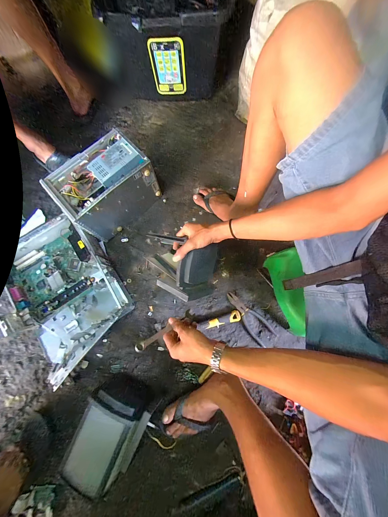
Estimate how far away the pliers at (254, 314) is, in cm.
64.4
